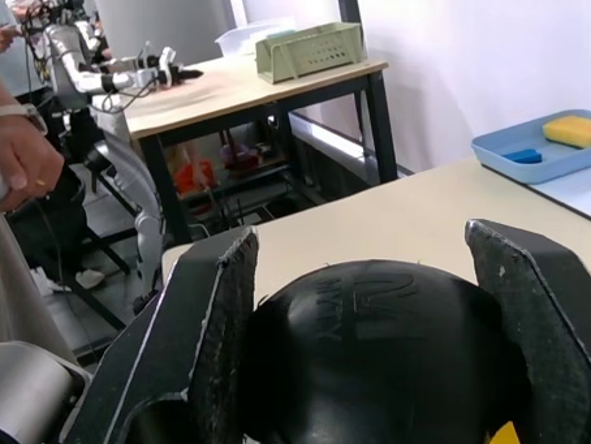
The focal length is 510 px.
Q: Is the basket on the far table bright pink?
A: No, the basket on the far table is green.
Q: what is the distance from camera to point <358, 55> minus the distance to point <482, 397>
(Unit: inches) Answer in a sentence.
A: Relative to the camera, point <358, 55> is deeper than point <482, 397> by 59.5 inches.
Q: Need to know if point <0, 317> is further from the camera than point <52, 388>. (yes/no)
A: Yes.
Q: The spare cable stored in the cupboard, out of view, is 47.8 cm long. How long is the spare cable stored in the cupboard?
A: The spare cable is 47.8 cm long.
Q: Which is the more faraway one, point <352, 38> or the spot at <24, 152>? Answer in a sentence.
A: Of point <352, 38> and the spot at <24, 152>, the one with the larger depth is point <352, 38>.
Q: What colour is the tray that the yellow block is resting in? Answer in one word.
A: Blue
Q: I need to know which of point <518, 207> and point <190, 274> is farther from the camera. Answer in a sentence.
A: Of point <518, 207> and point <190, 274>, the one sitting further away is point <518, 207>.
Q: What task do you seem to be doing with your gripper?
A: I seem to be holding a rounded black object between my gripper's jaws above or near a table.
